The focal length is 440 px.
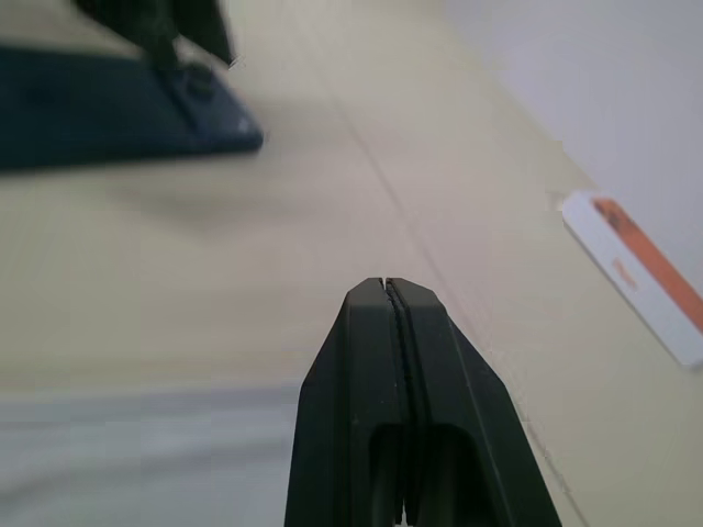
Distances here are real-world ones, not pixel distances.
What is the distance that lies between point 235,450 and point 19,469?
0.065 meters

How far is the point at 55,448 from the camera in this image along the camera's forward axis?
13.5 centimetres

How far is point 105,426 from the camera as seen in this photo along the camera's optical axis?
144 mm

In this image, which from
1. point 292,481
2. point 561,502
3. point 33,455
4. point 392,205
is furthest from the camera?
point 392,205

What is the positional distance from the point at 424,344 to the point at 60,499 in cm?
12.7

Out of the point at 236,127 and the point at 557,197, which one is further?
the point at 557,197

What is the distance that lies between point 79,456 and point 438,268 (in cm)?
22.2

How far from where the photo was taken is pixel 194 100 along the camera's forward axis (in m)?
0.259

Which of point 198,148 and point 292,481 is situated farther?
point 198,148

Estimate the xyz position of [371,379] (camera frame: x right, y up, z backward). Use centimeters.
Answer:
(0.4, -1.7, -6.4)

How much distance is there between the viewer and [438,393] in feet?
0.203

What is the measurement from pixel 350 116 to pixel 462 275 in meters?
0.164

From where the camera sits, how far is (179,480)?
0.144 m

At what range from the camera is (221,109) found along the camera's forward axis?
266mm

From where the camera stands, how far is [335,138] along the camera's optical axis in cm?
33.2

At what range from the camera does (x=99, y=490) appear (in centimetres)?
13.3

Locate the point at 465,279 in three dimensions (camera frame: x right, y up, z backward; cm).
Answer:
(8.2, -1.2, -29.9)

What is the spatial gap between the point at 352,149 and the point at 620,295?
0.283m

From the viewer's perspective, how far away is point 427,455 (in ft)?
0.199

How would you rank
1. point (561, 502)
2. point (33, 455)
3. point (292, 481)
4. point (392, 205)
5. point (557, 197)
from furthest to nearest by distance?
point (557, 197) > point (392, 205) > point (561, 502) > point (33, 455) > point (292, 481)

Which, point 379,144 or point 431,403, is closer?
point 431,403

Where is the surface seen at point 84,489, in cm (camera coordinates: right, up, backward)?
(-8.0, -7.0, -13.2)

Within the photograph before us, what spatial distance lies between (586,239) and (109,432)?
402mm
